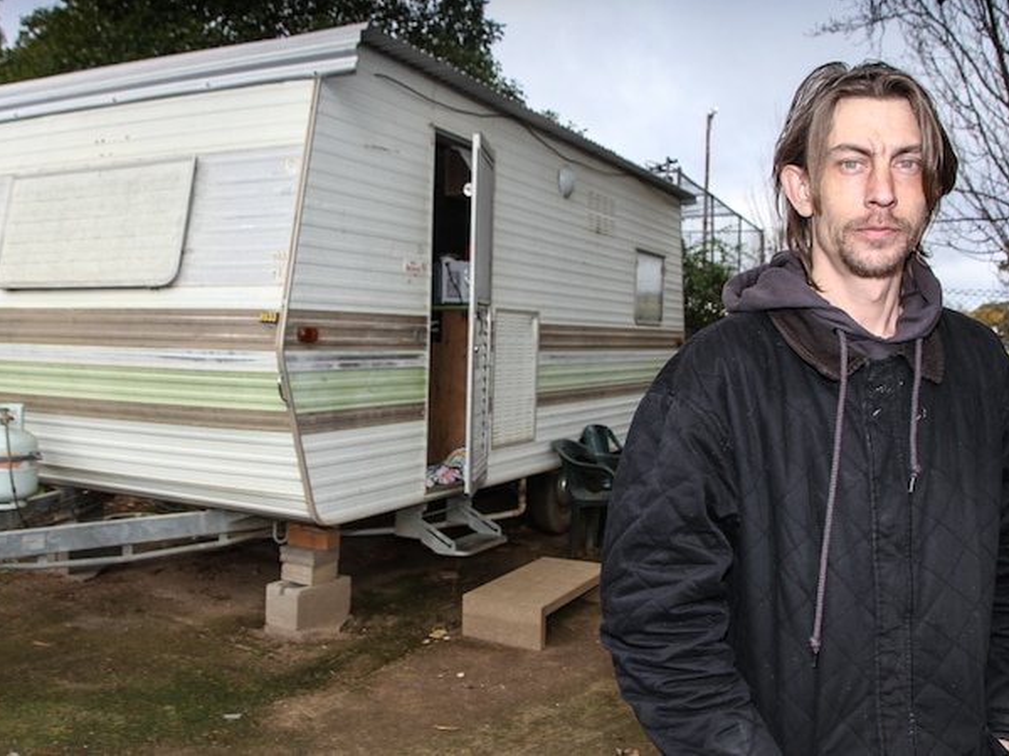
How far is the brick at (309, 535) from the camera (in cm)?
531.6
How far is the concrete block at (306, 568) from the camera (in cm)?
534.8
